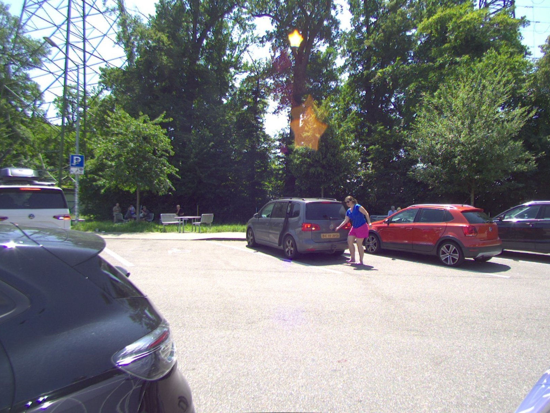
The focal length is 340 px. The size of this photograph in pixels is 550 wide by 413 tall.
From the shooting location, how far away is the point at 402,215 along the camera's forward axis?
1008 cm

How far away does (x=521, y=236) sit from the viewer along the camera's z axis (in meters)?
9.39

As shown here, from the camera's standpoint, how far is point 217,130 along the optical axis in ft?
97.5

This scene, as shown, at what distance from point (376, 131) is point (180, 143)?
15.5 meters

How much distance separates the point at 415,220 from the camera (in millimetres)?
9101

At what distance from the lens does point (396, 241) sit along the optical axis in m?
9.49

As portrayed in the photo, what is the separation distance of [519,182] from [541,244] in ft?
33.2

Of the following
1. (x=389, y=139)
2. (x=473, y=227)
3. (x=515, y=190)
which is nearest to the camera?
(x=473, y=227)

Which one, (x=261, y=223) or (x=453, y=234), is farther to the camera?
(x=261, y=223)

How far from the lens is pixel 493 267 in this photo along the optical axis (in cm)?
795

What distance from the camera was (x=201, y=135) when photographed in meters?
26.6

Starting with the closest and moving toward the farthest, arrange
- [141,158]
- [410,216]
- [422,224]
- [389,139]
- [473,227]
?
[473,227] → [422,224] → [410,216] → [141,158] → [389,139]

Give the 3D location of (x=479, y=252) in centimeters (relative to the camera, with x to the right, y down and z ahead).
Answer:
(474, 103, 782)

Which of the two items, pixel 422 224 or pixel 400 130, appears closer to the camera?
pixel 422 224

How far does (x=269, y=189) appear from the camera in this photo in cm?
3147

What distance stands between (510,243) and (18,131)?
49231mm

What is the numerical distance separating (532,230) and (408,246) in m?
3.43

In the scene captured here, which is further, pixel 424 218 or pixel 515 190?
pixel 515 190

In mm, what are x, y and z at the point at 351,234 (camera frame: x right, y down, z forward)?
(1945, 687, 8610)

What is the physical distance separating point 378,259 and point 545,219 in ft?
15.0

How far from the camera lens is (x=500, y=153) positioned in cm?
1535

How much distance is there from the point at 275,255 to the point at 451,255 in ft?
14.9

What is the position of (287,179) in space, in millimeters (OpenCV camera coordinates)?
(986, -1979, 25978)
